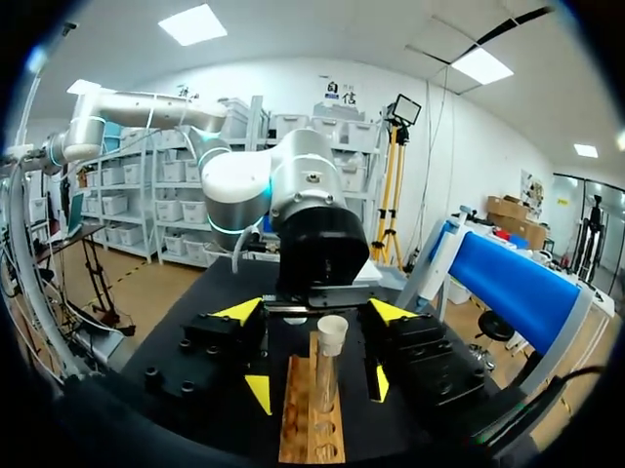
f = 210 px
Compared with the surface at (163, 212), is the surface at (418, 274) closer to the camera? yes
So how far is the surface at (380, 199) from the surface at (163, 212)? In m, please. 2.23
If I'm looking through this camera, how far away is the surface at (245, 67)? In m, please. 1.89
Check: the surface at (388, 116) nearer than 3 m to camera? yes
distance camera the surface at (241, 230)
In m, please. 0.31
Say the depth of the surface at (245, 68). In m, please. 1.89
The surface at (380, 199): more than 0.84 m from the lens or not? yes
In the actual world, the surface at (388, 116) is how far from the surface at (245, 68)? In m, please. 1.89
